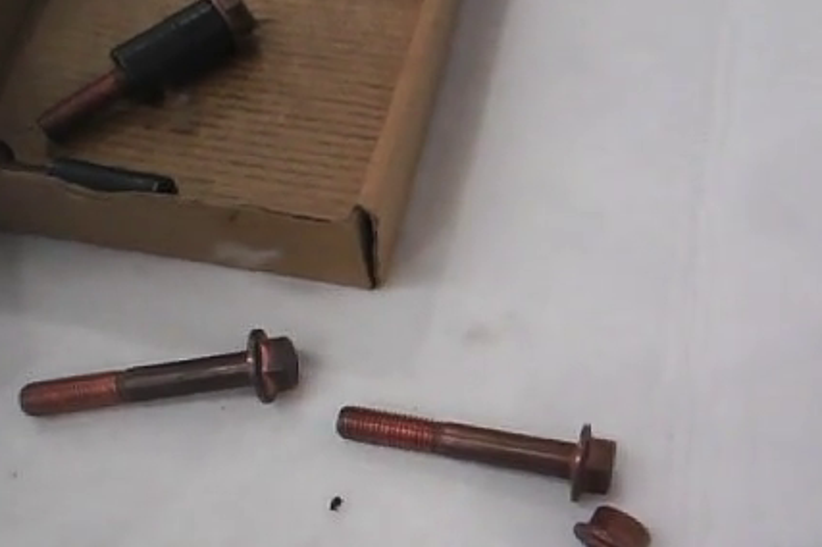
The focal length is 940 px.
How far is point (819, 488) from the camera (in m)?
0.247
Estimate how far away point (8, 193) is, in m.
0.262
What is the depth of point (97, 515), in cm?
24.9
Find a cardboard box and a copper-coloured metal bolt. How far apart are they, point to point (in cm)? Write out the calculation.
Cardboard box: at (289, 151), depth ≈ 29.6 cm
Copper-coloured metal bolt: at (195, 39), depth ≈ 29.8 cm
Gap across the image ≈ 4.6 cm
Depth gap = 29.8 − 29.6 = 0.2 cm
Distance = √(gap across the image² + depth gap²) = √(4.6² + 0.2²) = 4.6 cm
